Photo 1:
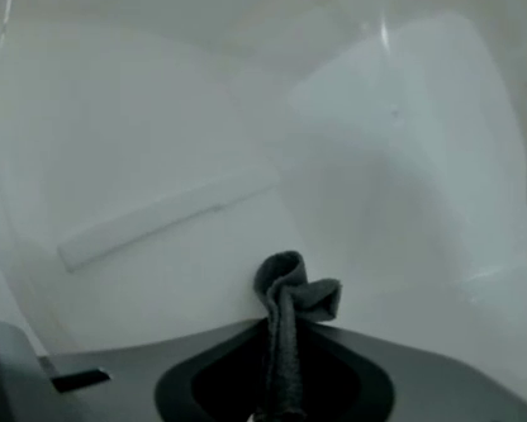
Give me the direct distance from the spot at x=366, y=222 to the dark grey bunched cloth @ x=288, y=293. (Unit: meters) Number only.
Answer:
0.074
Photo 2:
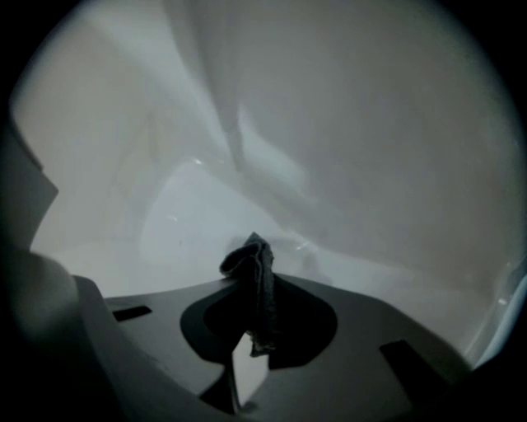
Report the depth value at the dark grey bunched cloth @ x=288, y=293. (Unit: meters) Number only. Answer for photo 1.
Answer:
0.102
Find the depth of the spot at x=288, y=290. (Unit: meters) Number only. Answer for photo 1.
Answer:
0.103
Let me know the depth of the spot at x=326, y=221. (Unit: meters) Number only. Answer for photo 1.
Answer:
0.137
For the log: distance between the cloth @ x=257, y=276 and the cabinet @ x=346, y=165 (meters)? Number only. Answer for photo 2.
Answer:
0.148
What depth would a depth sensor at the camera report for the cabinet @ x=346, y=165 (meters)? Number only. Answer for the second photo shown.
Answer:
0.124
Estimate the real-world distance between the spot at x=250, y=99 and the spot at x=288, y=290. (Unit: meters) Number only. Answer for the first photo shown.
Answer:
0.142
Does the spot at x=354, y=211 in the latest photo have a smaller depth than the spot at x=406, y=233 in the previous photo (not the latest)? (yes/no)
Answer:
No.
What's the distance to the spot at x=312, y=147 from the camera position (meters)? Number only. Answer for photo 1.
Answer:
0.129
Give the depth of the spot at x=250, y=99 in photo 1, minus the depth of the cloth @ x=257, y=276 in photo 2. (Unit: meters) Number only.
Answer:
0.050
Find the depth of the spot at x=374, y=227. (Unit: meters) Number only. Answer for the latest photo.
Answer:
0.134
